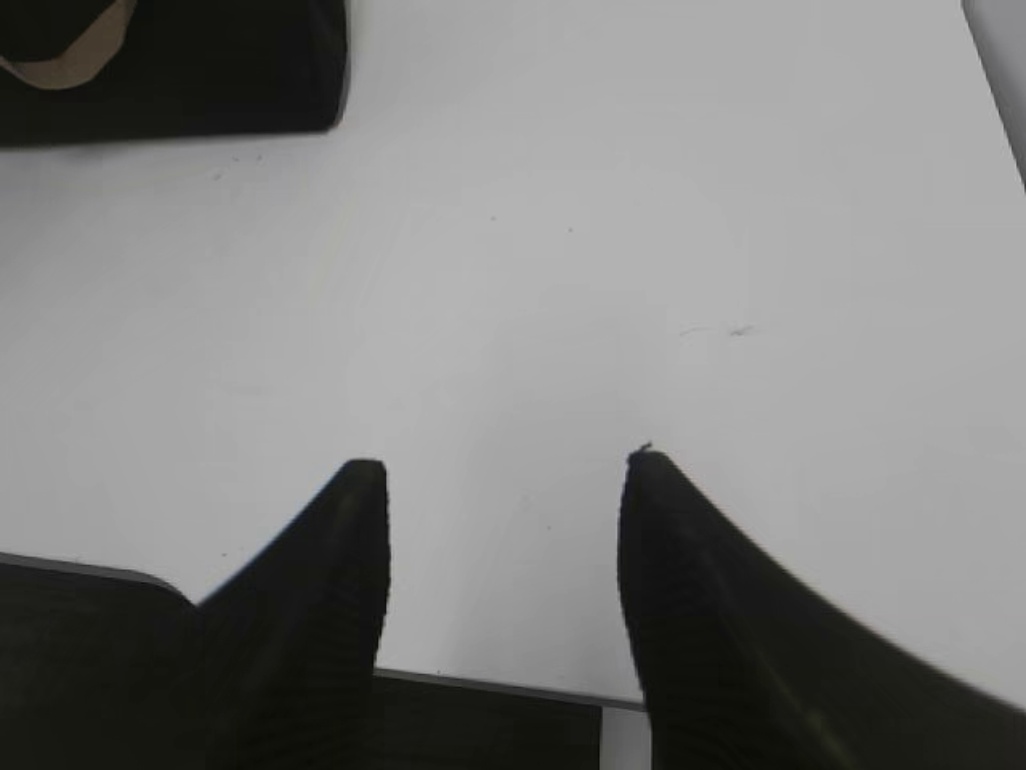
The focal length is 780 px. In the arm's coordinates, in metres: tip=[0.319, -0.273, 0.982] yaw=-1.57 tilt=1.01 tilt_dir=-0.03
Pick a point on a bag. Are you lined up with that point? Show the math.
Bag: pixel (175, 72)
Where the gripper would land if lowered vertically: (474, 724)
Offset right in the image ≈ -0.165 m
Offset up in the image ≈ 0.319 m
Image right, in the arm's axes = (cos(yaw), sin(yaw)) = (cos(-1.57), sin(-1.57)) = (0.001, -1.000)
Image up, in the arm's axes = (-sin(yaw), cos(yaw)) = (1.000, 0.001)
Move = offset right × image right + offset up × image up = -0.165 × (0.001, -1.000) + 0.319 × (1.000, 0.001) = (0.319, 0.165) m
New position = tip + move = (0.319, -0.273) + (0.319, 0.165) = (0.638, -0.108) m
Distance to move = √(0.319² + 0.165²) = 0.359 m
Lined up (within 0.02 m)? 0.359 ≥ 0.02, so no
